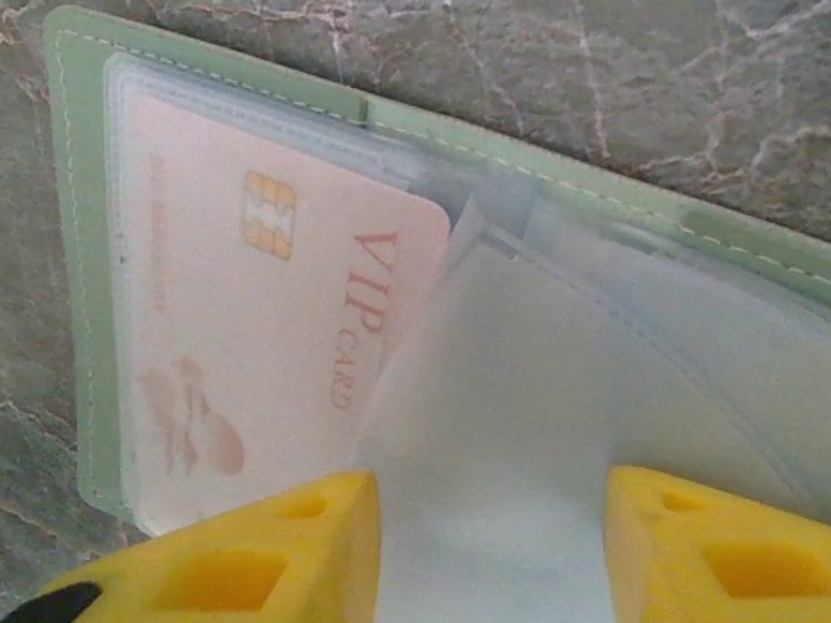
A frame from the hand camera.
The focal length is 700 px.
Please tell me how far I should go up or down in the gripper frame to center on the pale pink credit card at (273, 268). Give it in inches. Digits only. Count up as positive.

1.0

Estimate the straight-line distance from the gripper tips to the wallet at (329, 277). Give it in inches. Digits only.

1.4

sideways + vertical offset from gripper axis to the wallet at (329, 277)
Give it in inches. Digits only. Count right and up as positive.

[-0.9, 1.0]

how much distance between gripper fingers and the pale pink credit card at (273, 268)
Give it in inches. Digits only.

1.7

